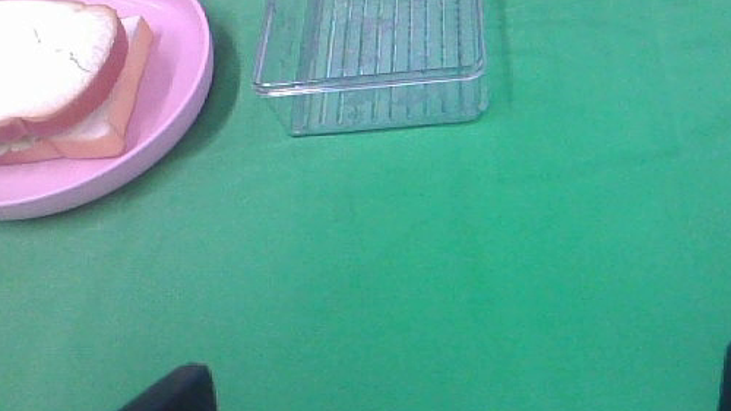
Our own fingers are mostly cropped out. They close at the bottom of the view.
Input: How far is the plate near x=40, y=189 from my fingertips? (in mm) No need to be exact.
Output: about 396 mm
